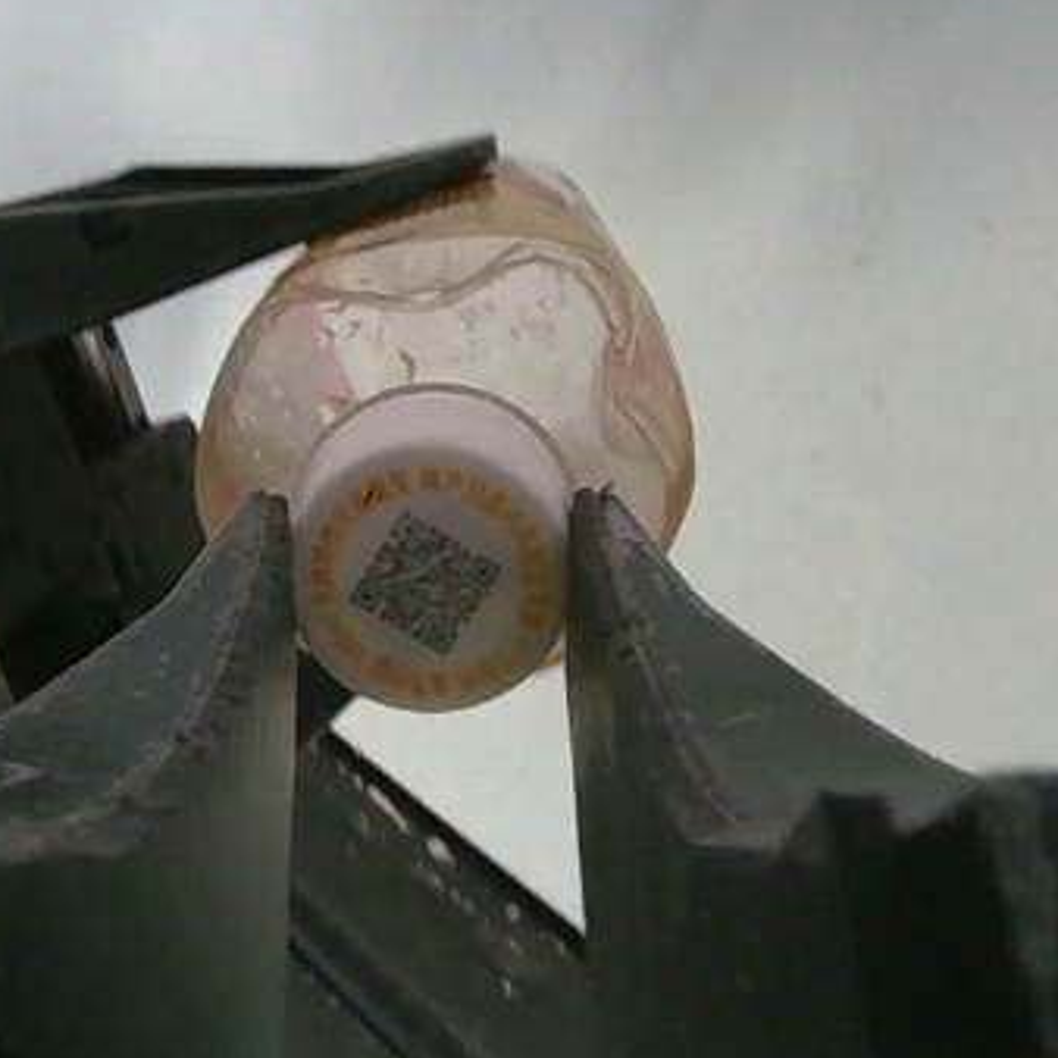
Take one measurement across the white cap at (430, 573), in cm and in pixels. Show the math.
Real size ≈ 3.4 cm
Endpoints: (430, 386), (430, 708)
Apparent size = 708 − 386 = 322 px
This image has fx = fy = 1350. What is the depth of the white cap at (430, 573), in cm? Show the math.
Distance = focal length × real size ÷ apparent size = 1350 × 3.4 ÷ 322 = 14.3 cm
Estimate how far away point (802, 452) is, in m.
0.407
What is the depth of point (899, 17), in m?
0.428
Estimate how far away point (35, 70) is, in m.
0.637
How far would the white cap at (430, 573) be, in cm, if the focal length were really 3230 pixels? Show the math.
Distance = focal length × real size ÷ apparent size = 3230 × 3.4 ÷ 322 = 34.1 cm
